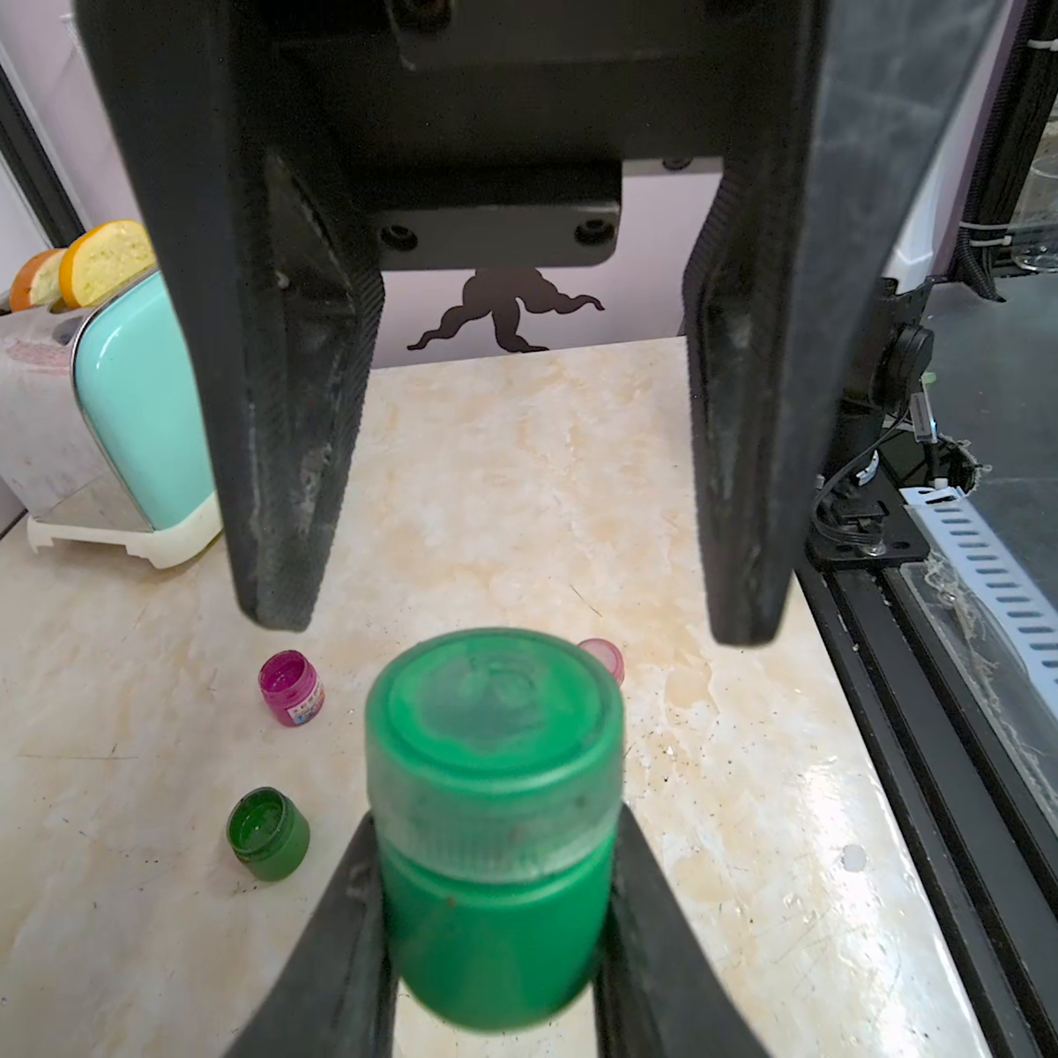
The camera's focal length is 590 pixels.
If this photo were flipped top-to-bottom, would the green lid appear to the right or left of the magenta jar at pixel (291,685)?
Right

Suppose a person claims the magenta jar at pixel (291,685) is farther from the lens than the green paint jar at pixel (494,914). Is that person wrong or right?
Right

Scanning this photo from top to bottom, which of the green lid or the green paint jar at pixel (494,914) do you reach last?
The green paint jar

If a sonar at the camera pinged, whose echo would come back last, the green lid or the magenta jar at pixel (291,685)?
The magenta jar

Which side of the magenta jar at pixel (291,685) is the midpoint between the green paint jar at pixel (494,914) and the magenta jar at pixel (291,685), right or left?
Right

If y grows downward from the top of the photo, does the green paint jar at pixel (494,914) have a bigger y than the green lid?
Yes

